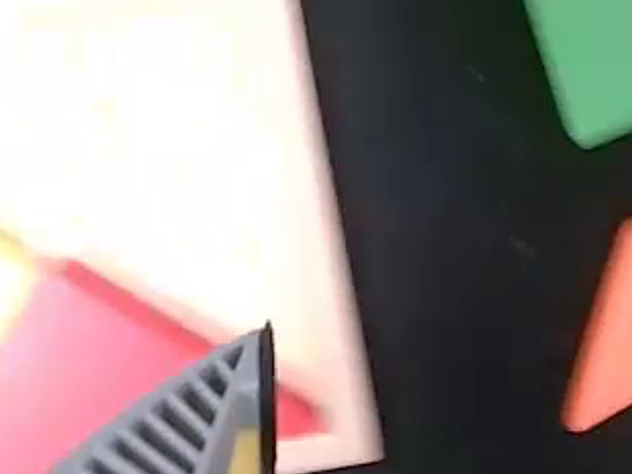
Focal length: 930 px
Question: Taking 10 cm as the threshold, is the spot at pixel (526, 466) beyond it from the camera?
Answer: Yes

